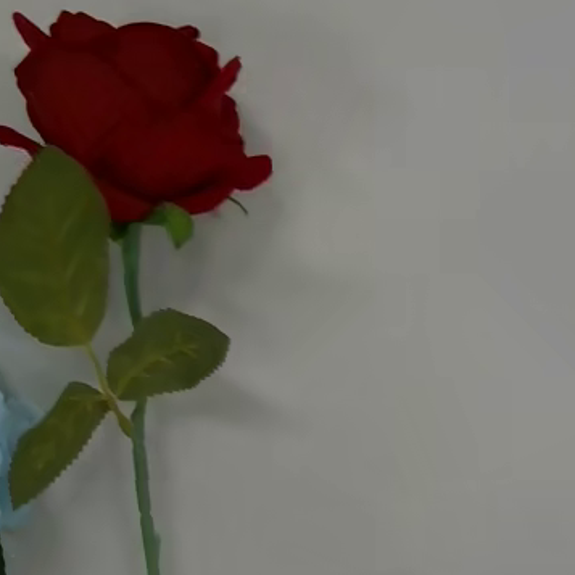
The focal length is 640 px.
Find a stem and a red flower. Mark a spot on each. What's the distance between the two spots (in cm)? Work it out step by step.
Stem: pixel (129, 245), depth ≈ 25.6 cm
Red flower: pixel (145, 116), depth ≈ 19.2 cm
Offset across the image ≈ 3.0 cm
Depth offset = 25.6 − 19.2 = 6.4 cm
Total distance = √(offset across the image² + depth offset²) = √(3.0² + 6.4²) = 7.1 cm
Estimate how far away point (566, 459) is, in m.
0.254
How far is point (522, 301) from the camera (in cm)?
24.6
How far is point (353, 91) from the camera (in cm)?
23.9
